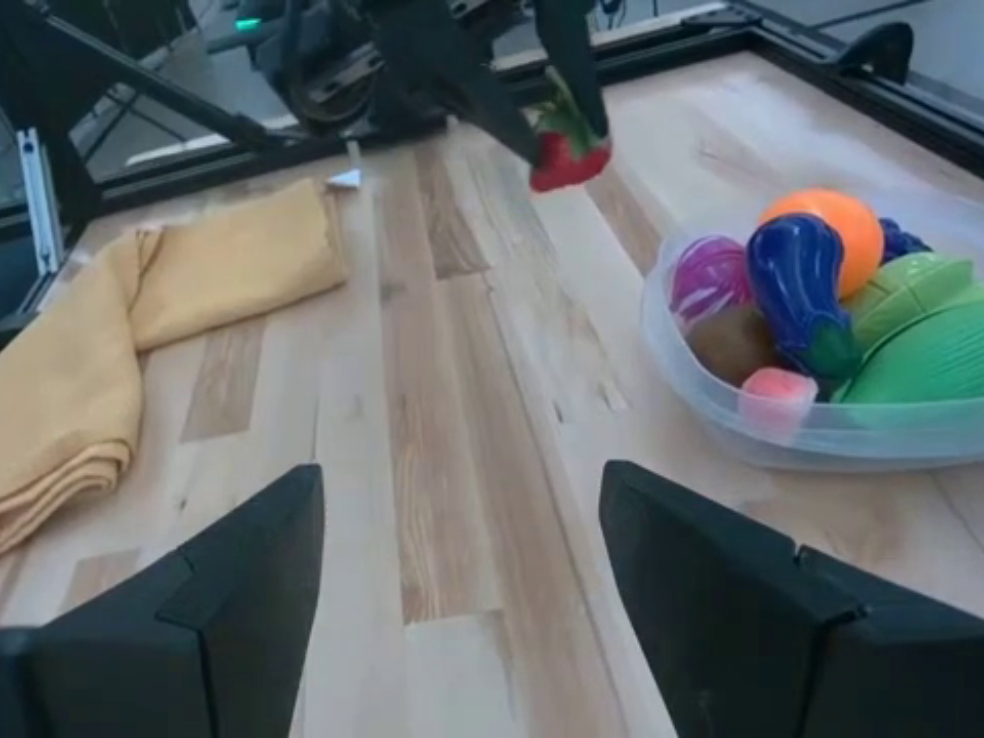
Question: Is the gripper more to the left than the blue-purple toy vegetable near column 796, row 249 is? True or false?
Answer: true

Question: How far forward of the tool tip is the blue-purple toy vegetable near column 796, row 249, along the tool axis in inches? A rough figure will do.
Answer: The gripper's remaining advance to be level with the blue-purple toy vegetable near column 796, row 249 is 7 in.

